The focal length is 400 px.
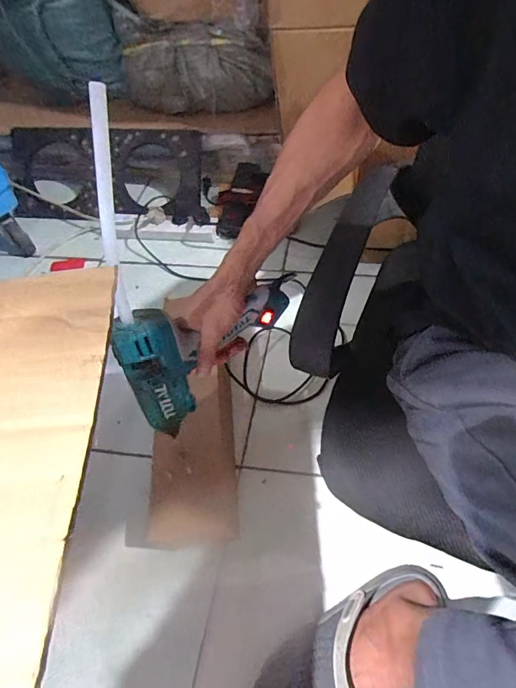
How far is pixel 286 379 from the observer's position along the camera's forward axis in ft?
2.168

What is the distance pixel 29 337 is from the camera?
0.982 feet

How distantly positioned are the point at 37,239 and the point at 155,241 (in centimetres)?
26.8

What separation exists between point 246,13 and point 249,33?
4.2 centimetres

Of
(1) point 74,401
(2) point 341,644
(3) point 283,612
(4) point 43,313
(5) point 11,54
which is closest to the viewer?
(1) point 74,401

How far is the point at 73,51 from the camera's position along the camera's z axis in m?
0.947

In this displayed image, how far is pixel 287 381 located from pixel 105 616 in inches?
14.89

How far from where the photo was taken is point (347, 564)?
1.671 ft

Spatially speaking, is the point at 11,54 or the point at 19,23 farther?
the point at 11,54

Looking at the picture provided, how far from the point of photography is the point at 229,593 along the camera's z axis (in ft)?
1.685

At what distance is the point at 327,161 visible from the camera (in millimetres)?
386

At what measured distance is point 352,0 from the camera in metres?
0.613

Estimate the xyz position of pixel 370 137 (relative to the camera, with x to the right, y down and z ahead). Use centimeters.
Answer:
(11.4, -20.6, 38.1)

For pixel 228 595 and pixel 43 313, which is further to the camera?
pixel 228 595

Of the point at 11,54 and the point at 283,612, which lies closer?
the point at 283,612

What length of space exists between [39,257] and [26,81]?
518 millimetres

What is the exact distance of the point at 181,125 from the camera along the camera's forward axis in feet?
3.060

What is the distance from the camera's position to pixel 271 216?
41.3cm

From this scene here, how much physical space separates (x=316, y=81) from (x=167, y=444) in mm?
685

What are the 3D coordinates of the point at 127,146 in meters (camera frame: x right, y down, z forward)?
(-0.288, -0.449, 0.931)

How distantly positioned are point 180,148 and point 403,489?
0.848 m

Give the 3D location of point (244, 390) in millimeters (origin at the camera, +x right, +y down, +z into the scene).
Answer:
(-17, 73, 662)

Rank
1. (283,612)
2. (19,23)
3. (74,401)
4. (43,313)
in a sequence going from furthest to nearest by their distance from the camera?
1. (19,23)
2. (283,612)
3. (43,313)
4. (74,401)
